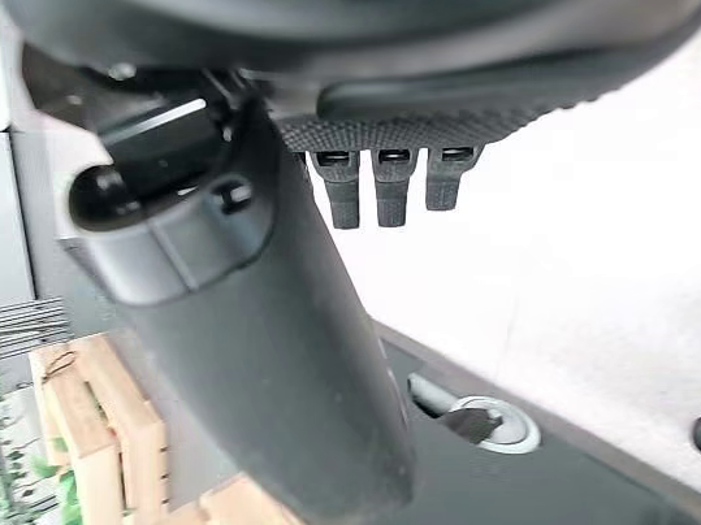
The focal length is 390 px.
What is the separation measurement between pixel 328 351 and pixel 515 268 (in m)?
0.599

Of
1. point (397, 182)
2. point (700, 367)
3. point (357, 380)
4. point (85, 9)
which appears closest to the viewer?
point (85, 9)

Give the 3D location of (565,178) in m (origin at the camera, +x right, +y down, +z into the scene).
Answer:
(0.291, -0.114, 0.543)

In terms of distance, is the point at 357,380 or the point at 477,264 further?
the point at 477,264

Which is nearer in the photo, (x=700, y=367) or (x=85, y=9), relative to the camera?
(x=85, y=9)

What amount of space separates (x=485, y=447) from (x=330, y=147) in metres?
0.599

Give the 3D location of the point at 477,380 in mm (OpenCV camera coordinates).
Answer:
(218, 204, 680)

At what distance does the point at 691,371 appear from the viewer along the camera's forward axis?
1.583 feet

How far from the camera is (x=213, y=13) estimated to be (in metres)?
0.043

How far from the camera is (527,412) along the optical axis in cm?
62.6

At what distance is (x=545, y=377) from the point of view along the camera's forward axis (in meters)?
0.598

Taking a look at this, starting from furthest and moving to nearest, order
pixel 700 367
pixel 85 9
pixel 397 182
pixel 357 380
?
1. pixel 700 367
2. pixel 397 182
3. pixel 357 380
4. pixel 85 9

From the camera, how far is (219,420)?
0.064m

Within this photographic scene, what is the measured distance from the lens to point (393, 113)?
0.213ft

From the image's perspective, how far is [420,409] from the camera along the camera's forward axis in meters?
0.635

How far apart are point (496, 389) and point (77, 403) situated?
79.7cm

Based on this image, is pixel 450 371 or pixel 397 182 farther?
pixel 450 371

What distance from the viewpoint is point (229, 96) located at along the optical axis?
5.1 centimetres

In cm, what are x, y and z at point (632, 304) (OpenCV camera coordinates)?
(36.3, 5.5, 51.4)

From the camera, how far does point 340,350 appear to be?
0.065 meters

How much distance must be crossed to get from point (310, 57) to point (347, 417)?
56mm

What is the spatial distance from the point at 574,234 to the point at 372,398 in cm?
56.5

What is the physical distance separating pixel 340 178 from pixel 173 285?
0.084 meters
